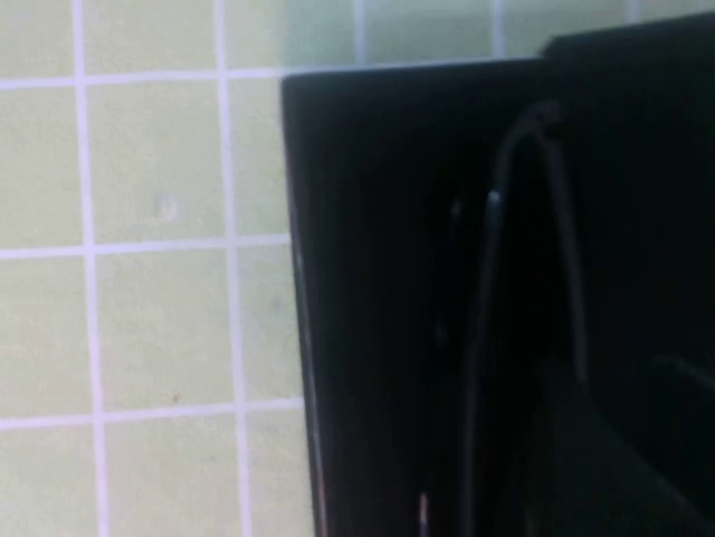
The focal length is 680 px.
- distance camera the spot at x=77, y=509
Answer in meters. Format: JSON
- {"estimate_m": 0.188}
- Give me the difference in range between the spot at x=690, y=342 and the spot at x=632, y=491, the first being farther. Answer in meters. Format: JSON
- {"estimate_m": 0.087}
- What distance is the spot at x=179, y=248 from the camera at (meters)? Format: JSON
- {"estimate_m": 0.189}
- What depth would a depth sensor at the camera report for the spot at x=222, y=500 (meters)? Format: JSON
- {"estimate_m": 0.190}
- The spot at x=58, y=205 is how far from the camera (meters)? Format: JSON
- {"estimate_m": 0.188}
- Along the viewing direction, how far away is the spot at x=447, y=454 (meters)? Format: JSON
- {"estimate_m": 0.163}
